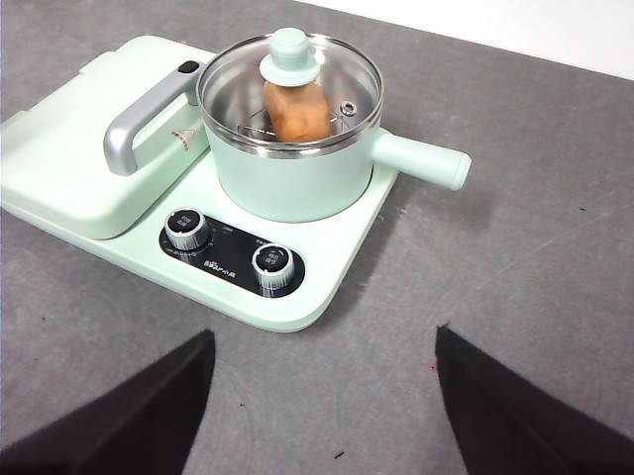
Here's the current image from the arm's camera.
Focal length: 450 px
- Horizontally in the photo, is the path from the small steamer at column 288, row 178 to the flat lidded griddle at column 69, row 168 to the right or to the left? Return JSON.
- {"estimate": "left"}
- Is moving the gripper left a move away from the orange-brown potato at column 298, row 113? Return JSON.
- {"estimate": false}
